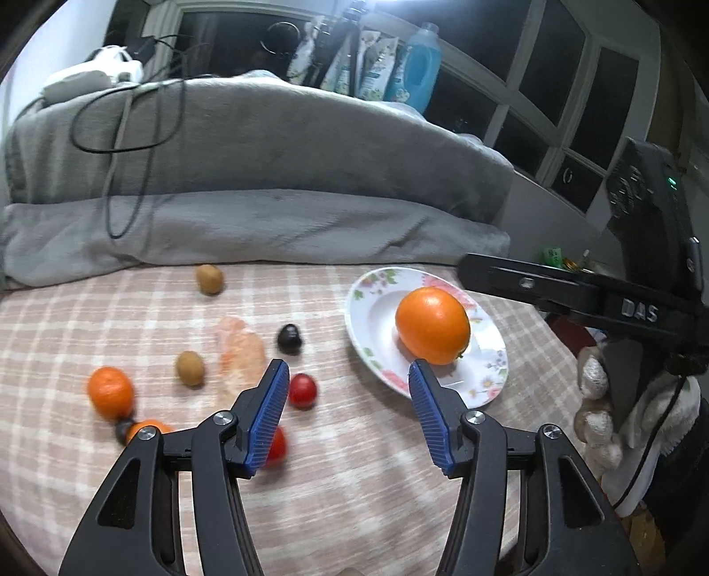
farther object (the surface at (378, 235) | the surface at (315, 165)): The surface at (378, 235).
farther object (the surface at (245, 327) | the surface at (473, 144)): The surface at (473, 144).
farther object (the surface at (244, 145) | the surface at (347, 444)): The surface at (244, 145).
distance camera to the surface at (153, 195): 23.0 cm.
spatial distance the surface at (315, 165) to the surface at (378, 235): 12.3 cm.
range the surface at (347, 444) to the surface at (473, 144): 43.5 cm.
